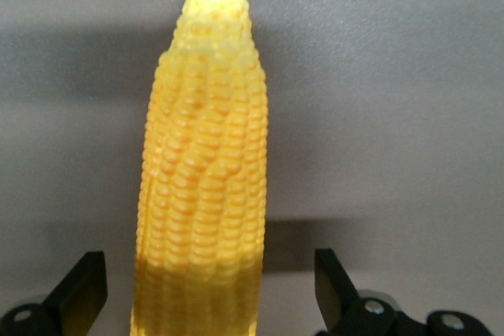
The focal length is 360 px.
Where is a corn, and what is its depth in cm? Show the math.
Location: (200, 228)
Opposite edges: (144, 146), (265, 153)
Size in pixels = sqrt((265 - 144)^2 + (153 - 146)^2) = 121 px
True size: about 4.2 cm
Distance = focal length * true size / size in pixels = 360 * 4.2 / 121 = 12.5 cm
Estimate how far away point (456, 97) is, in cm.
14.7
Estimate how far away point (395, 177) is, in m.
0.154
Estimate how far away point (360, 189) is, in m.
0.155
